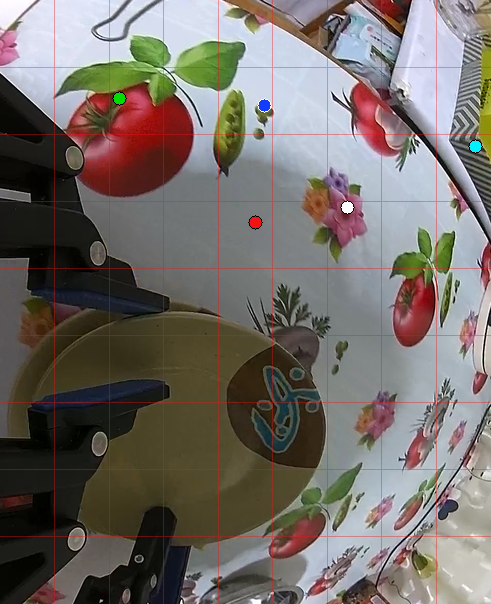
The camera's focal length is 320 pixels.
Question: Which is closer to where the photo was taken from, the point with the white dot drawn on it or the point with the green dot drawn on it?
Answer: the point with the green dot drawn on it

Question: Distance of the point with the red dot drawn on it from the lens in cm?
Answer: about 17.7 cm

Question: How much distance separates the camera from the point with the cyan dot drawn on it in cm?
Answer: about 22.9 cm

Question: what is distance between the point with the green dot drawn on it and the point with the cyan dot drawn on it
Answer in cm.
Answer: about 31.3 cm

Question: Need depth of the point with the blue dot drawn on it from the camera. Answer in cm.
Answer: about 16.7 cm

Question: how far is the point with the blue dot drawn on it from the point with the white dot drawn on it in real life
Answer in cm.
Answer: about 8.7 cm

